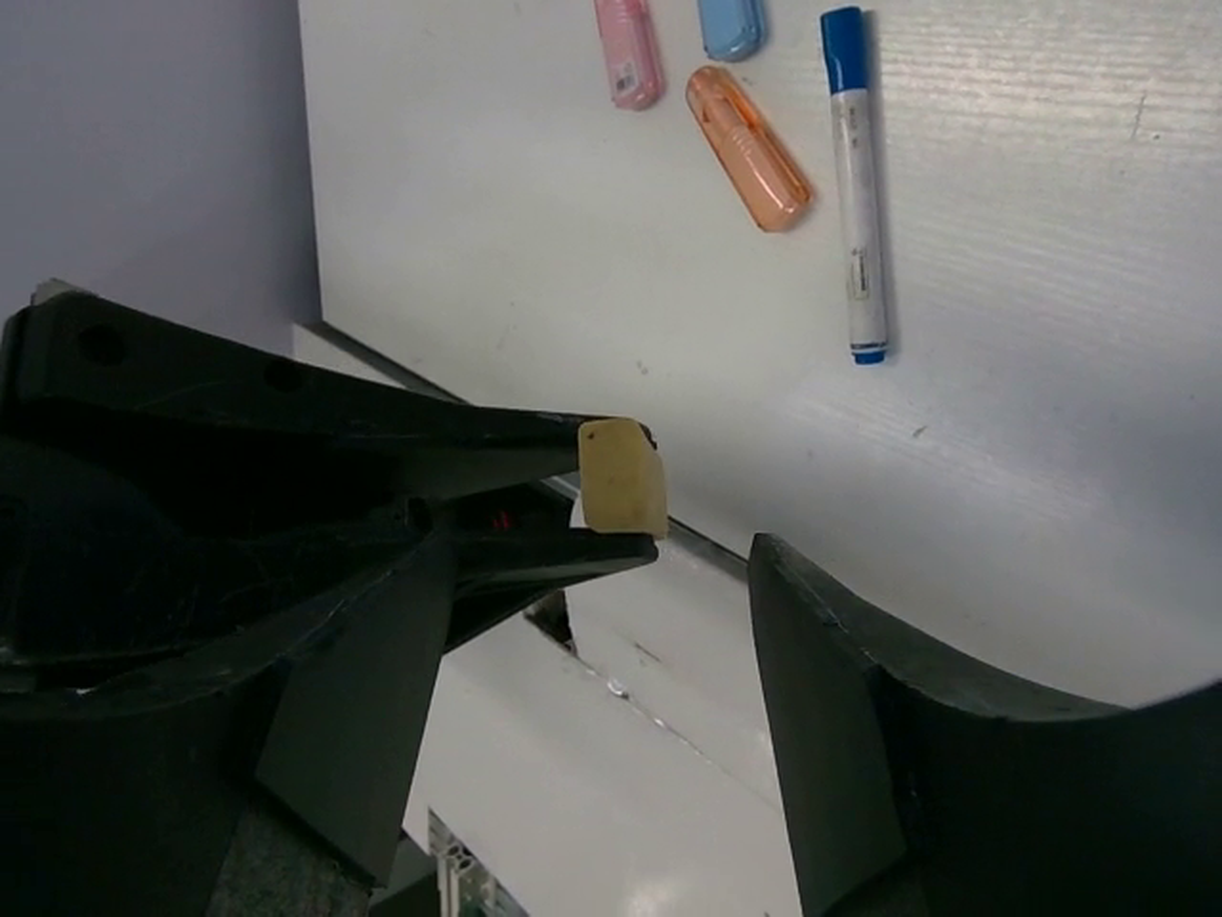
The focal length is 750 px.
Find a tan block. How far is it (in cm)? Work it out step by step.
Position in the image: (623, 476)
Edge pixels: (623, 417), (623, 532)
Apparent size = 532 − 417 = 115 px
Actual size ≈ 2.5 cm
Depth = focal length × actual size / apparent size = 750 × 2.5 / 115 = 16.3 cm
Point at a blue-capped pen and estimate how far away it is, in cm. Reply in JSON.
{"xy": [854, 182], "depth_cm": 31.0}
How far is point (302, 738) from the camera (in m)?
0.082
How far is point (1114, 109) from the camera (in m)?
0.252
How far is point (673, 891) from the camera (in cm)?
56.0
